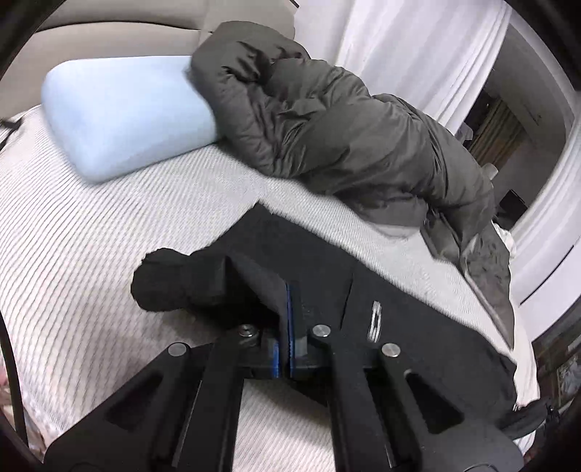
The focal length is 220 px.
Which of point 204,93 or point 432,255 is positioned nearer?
point 204,93

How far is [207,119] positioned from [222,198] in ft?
0.674

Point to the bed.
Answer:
(91,236)

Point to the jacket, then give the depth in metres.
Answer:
(327,127), 0.471 metres

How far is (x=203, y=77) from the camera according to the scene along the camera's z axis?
0.409 meters

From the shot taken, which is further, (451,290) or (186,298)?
(451,290)

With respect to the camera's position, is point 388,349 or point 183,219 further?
point 183,219

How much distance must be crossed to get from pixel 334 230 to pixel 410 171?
11.30 inches

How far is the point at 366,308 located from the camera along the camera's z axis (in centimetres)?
33.3

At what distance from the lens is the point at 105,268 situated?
0.634 ft

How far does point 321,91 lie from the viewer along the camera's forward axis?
1.730 ft

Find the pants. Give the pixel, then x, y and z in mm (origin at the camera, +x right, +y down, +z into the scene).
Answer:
[423, 339], at (267, 217, 331)

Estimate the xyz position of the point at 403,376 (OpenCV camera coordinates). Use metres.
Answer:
(0.036, 0.046, 0.050)

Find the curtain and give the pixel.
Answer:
(418,47)

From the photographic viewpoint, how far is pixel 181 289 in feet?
0.352

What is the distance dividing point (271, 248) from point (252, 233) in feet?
0.121

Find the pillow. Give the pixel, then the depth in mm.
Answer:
(124, 116), 264 mm

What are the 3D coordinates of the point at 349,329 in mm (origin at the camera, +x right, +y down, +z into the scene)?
(92, 148, 290)

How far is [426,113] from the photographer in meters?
1.341

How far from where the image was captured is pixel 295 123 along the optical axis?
50.6 cm

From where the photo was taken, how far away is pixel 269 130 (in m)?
0.501

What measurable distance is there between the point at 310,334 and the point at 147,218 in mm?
293
